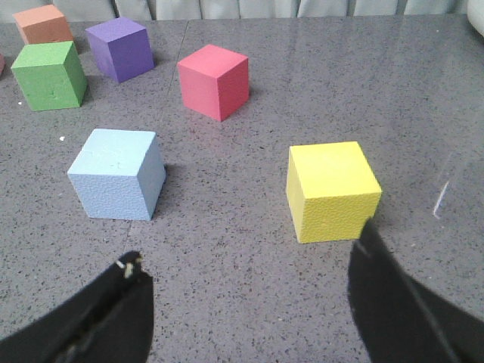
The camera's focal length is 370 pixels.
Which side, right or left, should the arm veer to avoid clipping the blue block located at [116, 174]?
right
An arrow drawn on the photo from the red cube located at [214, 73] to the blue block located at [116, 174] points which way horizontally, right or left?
left
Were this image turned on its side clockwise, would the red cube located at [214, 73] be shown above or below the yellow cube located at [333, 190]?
above
